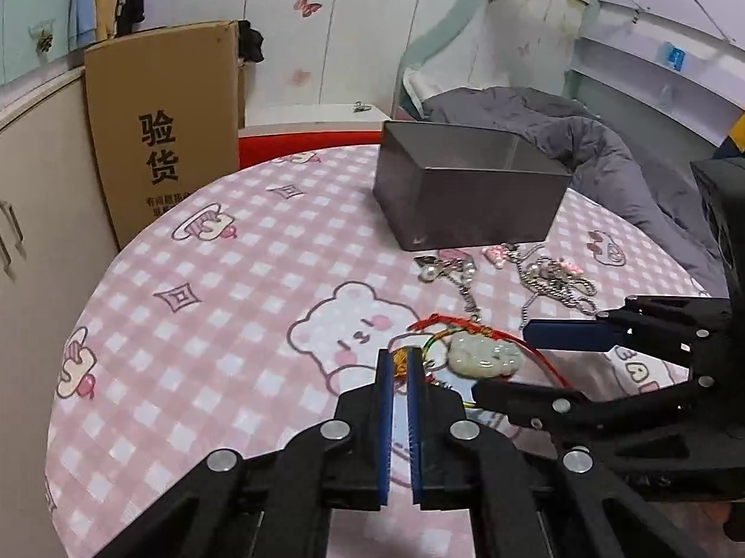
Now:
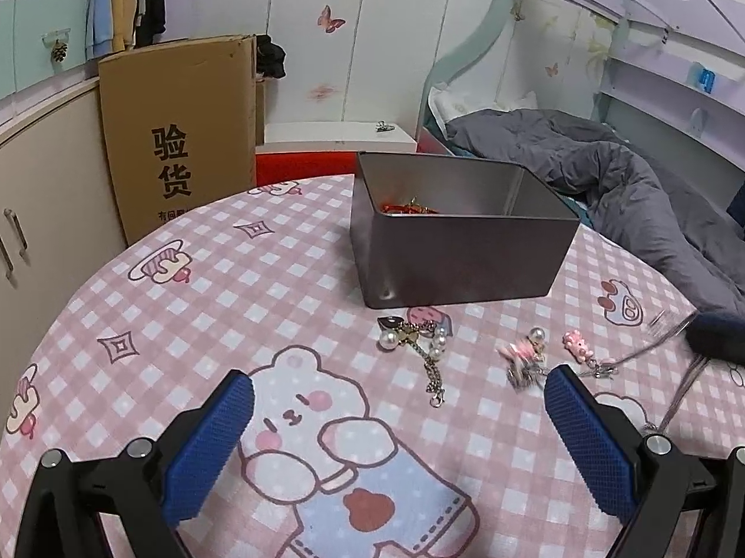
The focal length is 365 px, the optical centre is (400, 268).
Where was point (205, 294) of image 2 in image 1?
[255, 246]
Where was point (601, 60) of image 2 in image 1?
[571, 40]
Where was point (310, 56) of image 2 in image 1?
[286, 41]
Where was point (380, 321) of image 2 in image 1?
[417, 260]
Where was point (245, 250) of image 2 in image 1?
[283, 209]
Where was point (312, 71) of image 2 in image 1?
[289, 55]
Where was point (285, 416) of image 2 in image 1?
[355, 337]
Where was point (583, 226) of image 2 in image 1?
[568, 188]
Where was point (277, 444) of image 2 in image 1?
[353, 360]
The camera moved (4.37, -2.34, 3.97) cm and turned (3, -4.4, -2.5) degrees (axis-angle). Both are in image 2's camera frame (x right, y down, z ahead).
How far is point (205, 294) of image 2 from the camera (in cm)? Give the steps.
In image 1: (255, 246)
Lens distortion: too large to triangulate
Depth ≈ 21.1 cm
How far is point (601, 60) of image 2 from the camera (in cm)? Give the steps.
In image 1: (571, 40)
Lens distortion: too large to triangulate
Depth ≈ 169.3 cm
